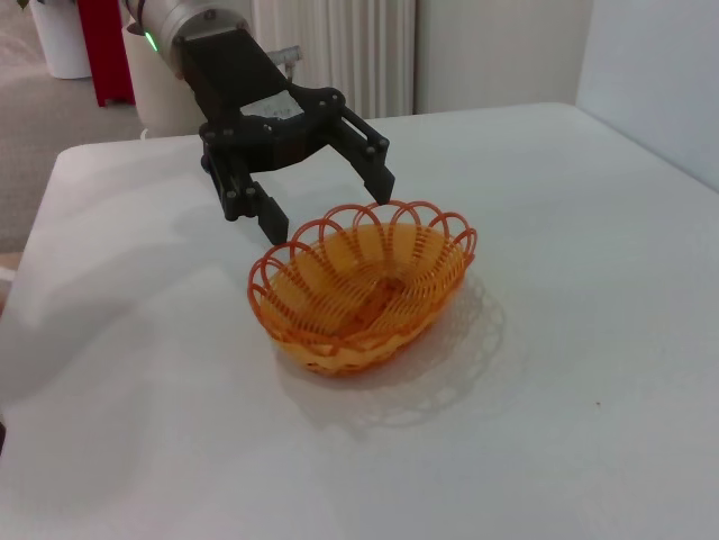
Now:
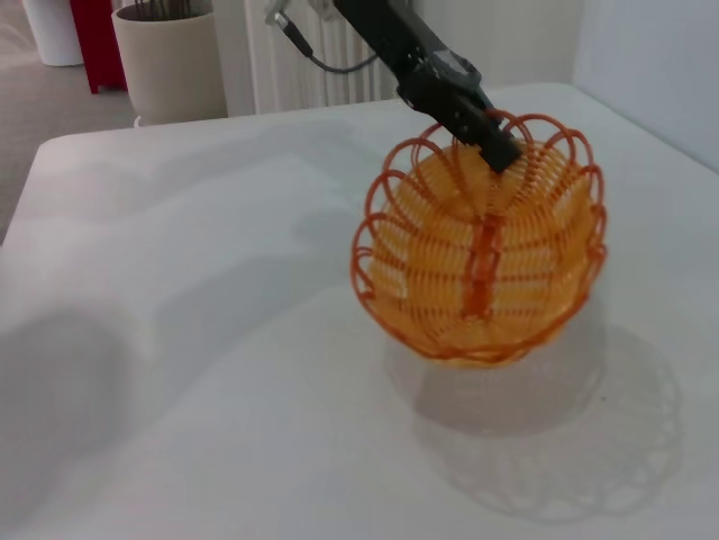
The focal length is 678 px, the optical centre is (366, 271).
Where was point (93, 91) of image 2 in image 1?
[101, 104]
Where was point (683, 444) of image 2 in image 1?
[685, 444]
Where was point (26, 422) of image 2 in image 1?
[52, 416]
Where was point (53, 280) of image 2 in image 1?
[75, 282]
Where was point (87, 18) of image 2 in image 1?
[96, 32]
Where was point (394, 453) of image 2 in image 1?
[407, 449]
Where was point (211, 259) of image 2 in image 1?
[227, 264]
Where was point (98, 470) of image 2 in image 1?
[123, 461]
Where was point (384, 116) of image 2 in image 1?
[393, 130]
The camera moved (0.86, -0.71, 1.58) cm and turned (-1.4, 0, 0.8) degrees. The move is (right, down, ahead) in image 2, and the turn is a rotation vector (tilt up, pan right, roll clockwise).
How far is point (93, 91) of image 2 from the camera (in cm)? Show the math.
Match in image 1: (101, 104)
Lens distortion: small
Without the rotation = (101, 104) rotated by (1.4, 0, -0.8) degrees = (97, 90)
Disparity in x = 97 - 93 = 4 px, too small to triangulate
Depth by eye ≈ 284.7 cm
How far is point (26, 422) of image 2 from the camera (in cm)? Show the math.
Match in image 1: (52, 416)
Lens distortion: small
Without the rotation = (52, 416) rotated by (1.4, 0, -0.8) degrees = (55, 403)
Disparity in x = 55 - 26 = 29 px
Pixels from centre = 55 - 366 = -311 px
Depth = (focal length × move right - pixels from centre × move ahead) / disparity = (678 × 0.86 - (-311) × 1.58) / 29 = (583.08 - (-491.38)) / 29 = 1074.46 / 29 = 37.1 cm
